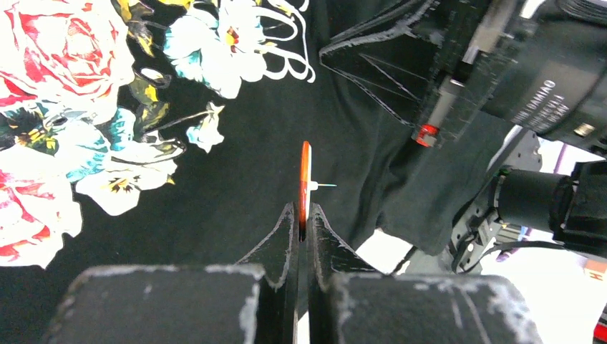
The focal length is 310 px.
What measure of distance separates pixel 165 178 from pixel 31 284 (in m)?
0.08

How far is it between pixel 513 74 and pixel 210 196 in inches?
6.54

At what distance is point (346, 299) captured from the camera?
1.25 inches

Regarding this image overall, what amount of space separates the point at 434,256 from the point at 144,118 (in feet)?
0.96

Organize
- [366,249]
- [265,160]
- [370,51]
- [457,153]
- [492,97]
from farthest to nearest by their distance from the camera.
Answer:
1. [457,153]
2. [366,249]
3. [265,160]
4. [370,51]
5. [492,97]

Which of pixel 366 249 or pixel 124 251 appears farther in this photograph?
pixel 366 249

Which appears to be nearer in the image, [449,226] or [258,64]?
[258,64]

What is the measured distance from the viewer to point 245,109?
0.19 meters

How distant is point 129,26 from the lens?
0.15 m

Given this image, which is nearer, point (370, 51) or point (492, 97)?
point (492, 97)

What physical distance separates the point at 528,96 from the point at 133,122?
0.19 metres

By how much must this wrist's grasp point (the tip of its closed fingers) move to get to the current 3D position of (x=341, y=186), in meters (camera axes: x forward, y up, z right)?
(0.087, 0.008, 0.027)

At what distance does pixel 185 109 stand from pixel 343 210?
0.436ft

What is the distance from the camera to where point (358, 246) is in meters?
0.25

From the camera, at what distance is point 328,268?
0.08 metres

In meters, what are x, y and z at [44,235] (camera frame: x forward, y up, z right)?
(0.147, -0.030, -0.127)

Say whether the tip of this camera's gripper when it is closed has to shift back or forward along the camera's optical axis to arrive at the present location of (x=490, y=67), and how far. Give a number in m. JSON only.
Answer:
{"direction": "back", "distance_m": 0.032}

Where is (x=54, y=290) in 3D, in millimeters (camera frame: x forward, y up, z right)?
(152, -58, -126)

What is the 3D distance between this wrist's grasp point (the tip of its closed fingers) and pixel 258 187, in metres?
0.06

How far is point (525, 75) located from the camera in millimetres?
126

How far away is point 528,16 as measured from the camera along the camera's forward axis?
106 millimetres

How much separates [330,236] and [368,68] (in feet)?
0.42

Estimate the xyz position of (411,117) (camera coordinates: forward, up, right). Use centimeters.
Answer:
(19.1, 3.4, 6.4)

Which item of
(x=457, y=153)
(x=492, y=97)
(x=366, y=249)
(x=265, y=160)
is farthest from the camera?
(x=457, y=153)

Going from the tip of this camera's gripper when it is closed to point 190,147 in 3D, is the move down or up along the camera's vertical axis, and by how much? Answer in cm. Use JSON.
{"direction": "up", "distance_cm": 3.3}

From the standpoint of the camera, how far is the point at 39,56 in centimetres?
13.9

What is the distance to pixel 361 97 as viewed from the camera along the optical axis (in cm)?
23.6
